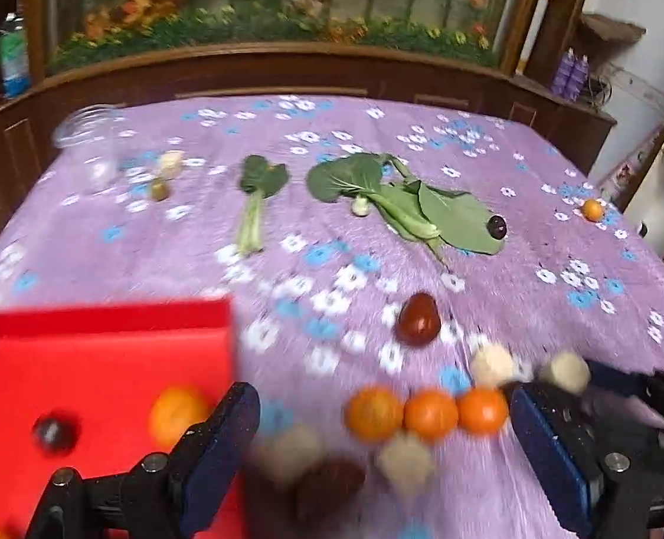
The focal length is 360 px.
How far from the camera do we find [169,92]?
104.2 cm

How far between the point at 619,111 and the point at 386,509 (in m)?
1.873

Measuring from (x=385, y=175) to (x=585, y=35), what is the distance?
5.004ft

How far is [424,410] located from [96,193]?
16.08 inches

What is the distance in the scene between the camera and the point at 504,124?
61.7 cm

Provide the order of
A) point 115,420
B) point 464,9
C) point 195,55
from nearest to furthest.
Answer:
point 115,420 → point 195,55 → point 464,9

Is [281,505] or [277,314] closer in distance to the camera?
[281,505]

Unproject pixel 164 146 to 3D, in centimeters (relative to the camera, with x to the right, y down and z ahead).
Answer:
(-23.0, -16.6, 43.6)

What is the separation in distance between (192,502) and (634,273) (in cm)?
50.5

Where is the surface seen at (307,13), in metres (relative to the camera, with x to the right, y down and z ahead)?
(-0.120, -0.880, 1.027)

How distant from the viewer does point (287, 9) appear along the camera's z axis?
1.006 meters

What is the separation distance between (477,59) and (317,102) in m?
1.027

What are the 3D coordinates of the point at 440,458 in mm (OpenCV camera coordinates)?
(63, 115, 192)

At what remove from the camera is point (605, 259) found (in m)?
0.358

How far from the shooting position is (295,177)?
1.304ft

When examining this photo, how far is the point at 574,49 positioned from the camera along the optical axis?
1108mm

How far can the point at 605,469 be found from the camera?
0.181 ft

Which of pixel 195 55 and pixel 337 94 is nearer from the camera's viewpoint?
pixel 195 55

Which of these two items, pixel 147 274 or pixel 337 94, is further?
pixel 337 94

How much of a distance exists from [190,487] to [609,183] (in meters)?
1.697

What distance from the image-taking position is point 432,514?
166 millimetres

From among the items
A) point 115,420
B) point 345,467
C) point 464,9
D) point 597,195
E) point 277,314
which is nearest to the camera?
point 345,467

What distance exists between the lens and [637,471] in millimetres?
50
